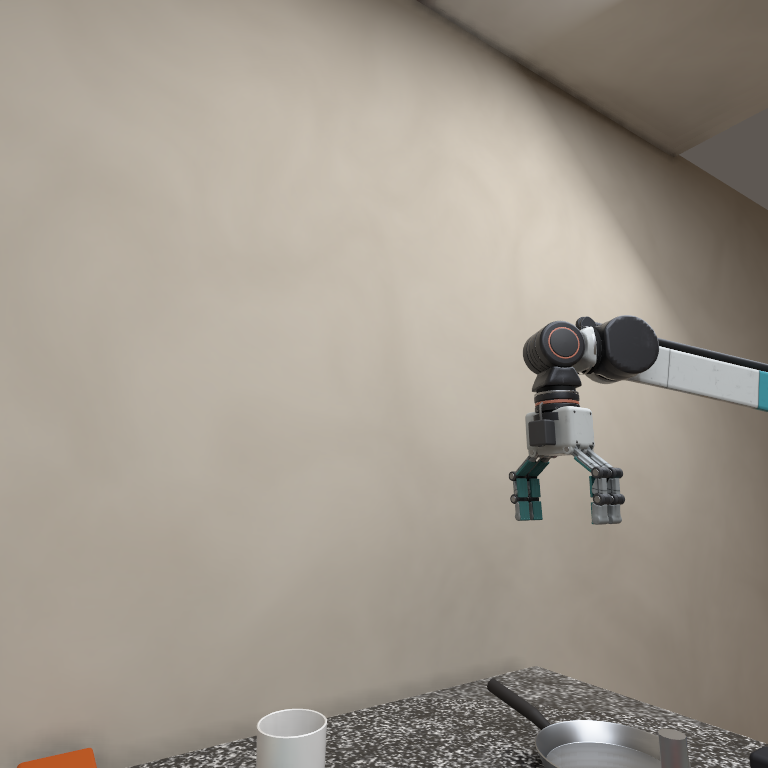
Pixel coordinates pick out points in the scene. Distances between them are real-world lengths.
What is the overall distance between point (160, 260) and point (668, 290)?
5.712 ft

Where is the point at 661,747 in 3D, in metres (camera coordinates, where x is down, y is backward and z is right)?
(0.369, -0.539, 0.282)

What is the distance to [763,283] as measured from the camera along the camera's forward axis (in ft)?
7.903

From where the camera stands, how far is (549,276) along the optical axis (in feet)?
5.140

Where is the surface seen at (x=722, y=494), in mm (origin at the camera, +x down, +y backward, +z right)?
(393, -1889, 1204)

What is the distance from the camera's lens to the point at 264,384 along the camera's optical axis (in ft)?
3.365

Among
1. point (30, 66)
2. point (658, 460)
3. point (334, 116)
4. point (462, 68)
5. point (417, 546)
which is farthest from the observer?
point (658, 460)

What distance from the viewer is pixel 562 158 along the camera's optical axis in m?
1.710

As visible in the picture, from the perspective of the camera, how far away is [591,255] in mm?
1704

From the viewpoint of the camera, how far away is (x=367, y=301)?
1.193m

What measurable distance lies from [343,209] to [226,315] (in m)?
0.387

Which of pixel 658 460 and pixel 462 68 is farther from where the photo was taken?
pixel 658 460

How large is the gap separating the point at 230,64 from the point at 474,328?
0.802 metres

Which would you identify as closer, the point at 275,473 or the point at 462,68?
the point at 275,473

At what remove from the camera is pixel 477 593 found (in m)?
1.218

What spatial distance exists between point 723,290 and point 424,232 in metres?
1.546

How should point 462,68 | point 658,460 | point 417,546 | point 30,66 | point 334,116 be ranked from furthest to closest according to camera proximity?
point 658,460, point 462,68, point 334,116, point 417,546, point 30,66

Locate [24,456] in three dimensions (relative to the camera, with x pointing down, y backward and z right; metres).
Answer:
(0.109, -0.799, -0.541)

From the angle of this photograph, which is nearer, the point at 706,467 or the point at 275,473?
the point at 275,473

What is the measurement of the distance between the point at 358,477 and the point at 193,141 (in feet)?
2.432

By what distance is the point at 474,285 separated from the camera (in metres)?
1.388

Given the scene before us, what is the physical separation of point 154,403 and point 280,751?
56.0cm

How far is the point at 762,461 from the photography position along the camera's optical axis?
2101 mm
